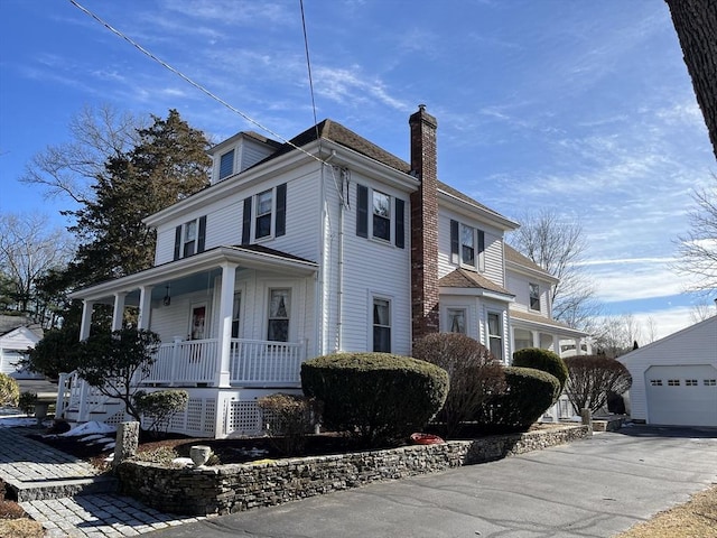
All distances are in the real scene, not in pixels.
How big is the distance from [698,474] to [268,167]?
11752 millimetres

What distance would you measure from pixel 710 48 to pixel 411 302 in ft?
38.8

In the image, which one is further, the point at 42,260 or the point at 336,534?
the point at 42,260

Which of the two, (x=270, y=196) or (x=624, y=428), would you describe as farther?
(x=624, y=428)

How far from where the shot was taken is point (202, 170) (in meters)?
30.3

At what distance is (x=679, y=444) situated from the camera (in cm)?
1434

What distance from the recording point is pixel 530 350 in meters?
15.5

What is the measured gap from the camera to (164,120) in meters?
29.7

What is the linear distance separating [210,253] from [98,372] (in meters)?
3.15

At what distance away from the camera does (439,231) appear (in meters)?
16.5

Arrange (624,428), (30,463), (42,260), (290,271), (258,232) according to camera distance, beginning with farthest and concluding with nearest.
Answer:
(42,260) → (624,428) → (258,232) → (290,271) → (30,463)

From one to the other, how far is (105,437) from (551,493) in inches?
325

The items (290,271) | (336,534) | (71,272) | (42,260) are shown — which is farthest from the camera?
(42,260)

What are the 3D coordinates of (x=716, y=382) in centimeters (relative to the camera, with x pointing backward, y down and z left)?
(-2064, 446, -1404)

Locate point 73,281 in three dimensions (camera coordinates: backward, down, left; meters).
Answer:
(-25.61, 0.63, 13.88)

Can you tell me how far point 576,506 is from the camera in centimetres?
707

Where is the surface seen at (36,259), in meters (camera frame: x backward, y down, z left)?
(-48.44, -0.88, 29.65)

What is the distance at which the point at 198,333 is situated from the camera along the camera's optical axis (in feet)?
53.1

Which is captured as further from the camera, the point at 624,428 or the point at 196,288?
the point at 624,428

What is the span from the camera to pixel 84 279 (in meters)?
25.7

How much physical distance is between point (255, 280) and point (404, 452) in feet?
21.3

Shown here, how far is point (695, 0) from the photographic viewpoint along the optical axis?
3.21 meters

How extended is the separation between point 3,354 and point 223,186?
126ft
